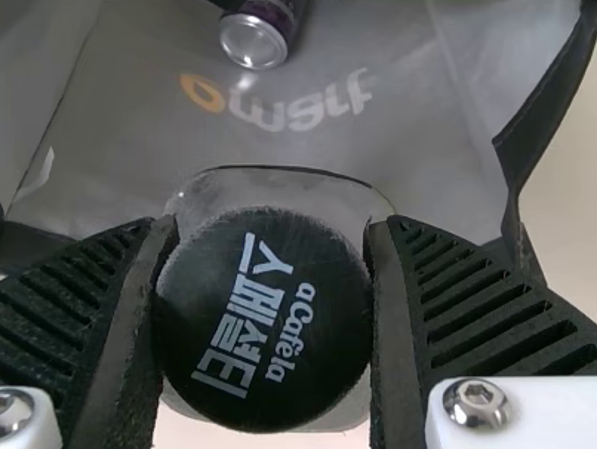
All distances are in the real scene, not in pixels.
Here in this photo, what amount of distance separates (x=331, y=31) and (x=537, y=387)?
41.9cm

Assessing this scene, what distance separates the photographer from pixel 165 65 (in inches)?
15.60

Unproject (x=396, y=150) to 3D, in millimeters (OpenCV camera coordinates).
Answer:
(60, -46, 355)

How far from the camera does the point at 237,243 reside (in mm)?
97

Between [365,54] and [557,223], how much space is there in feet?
0.622

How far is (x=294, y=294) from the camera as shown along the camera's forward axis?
0.096 meters

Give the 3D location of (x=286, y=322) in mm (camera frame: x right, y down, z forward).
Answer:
(-2, 16, 96)

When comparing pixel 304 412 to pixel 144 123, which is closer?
pixel 304 412

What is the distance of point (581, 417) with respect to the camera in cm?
6.2

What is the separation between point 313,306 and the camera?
0.316ft

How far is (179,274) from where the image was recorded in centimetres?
9.7

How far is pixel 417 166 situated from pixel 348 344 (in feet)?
0.813

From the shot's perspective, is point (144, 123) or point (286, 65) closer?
point (144, 123)

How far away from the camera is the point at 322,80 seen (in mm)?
431

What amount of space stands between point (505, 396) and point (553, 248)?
39.2 centimetres

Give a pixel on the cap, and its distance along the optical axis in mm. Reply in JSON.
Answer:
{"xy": [262, 317], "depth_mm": 96}

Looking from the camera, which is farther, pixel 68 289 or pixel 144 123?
pixel 144 123

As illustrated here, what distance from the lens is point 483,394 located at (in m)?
0.065

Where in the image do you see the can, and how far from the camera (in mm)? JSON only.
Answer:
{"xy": [254, 36], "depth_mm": 421}
